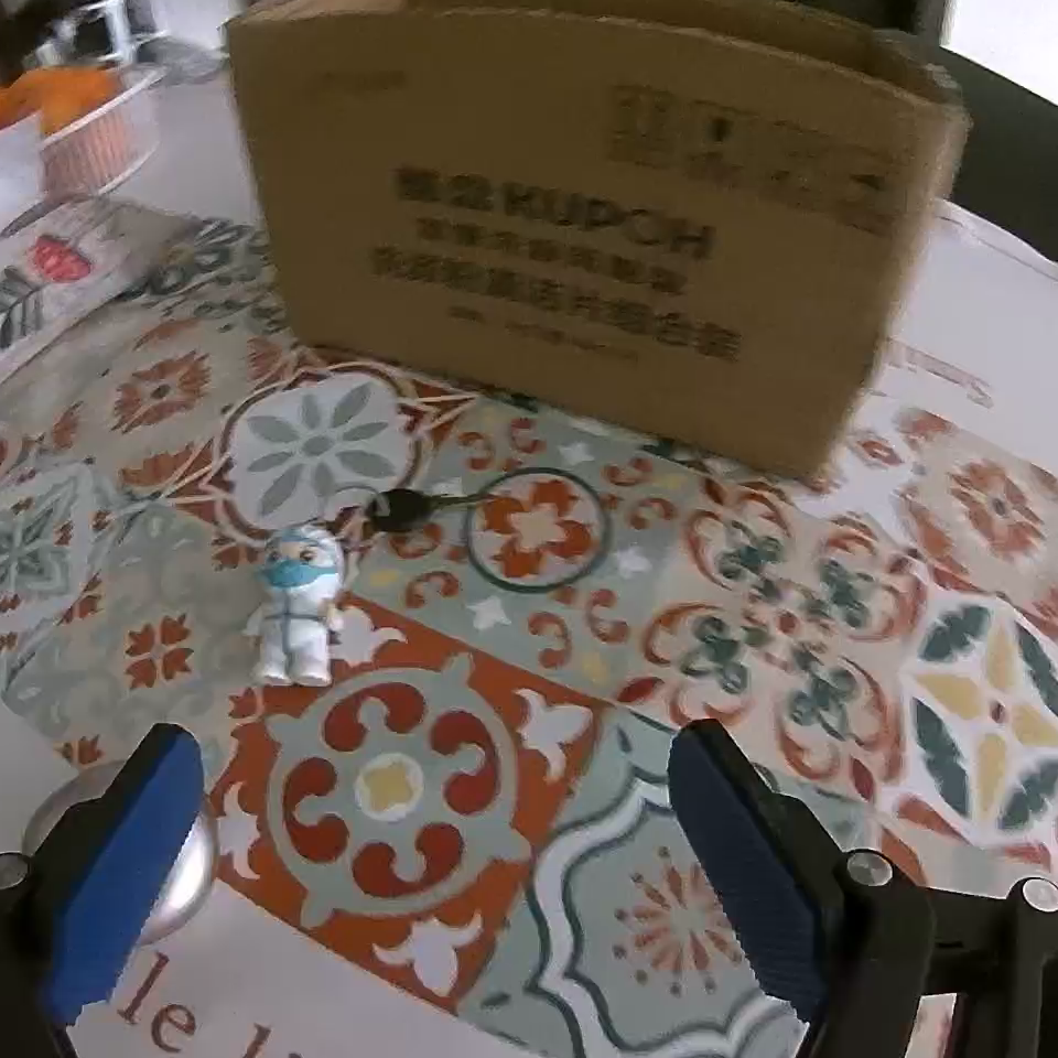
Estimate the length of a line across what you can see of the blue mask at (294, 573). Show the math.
Physical size ~ 2.1 cm
Edge pixels: (261, 573), (330, 573)
Size in pixels = 330 - 261 = 69 px
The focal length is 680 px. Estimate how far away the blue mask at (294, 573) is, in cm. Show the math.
Depth = focal length * physical size / size in pixels = 680 * 2.1 / 69 = 20.7 cm
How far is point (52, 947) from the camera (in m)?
0.061
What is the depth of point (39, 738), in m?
0.200
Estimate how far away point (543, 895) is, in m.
0.164
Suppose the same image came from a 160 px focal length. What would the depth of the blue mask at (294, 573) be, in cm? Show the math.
Depth = focal length * physical size / size in pixels = 160 * 2.1 / 69 = 4.9 cm
